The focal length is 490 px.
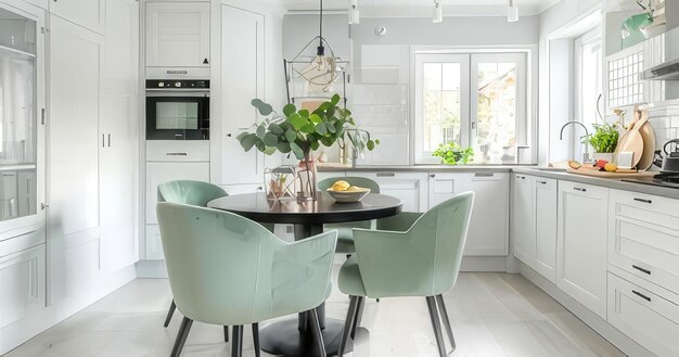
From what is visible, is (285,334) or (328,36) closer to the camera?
(285,334)

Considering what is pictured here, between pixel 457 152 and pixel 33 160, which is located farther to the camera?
pixel 457 152

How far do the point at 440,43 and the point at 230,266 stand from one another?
143 inches

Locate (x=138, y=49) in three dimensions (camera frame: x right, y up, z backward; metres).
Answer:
(-1.62, 1.04, -3.92)

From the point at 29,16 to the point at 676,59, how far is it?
3360mm

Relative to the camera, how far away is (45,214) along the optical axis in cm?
279

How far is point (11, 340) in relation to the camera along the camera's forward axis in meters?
2.52

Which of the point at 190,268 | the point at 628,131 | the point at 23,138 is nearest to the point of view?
the point at 190,268

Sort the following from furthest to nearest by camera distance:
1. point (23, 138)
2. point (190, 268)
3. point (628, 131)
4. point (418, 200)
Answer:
point (418, 200) > point (628, 131) > point (23, 138) > point (190, 268)

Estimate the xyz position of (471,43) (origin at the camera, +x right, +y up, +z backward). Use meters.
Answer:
(1.26, 1.29, -4.66)

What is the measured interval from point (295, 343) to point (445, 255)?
3.16ft

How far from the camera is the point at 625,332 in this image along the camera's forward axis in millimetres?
2418

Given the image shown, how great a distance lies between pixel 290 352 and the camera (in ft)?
8.04

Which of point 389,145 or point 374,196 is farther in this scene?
point 389,145

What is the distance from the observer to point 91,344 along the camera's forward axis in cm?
260

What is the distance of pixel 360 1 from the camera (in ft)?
14.6

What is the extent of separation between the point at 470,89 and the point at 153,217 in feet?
10.3

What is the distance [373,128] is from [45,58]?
278 cm

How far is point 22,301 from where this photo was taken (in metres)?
2.58

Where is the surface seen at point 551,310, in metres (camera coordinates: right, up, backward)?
(1.39, -0.87, -3.19)

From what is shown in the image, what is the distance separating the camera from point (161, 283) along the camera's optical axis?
3.87 m

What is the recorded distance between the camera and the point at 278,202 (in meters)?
2.48

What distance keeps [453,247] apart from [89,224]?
2.44m
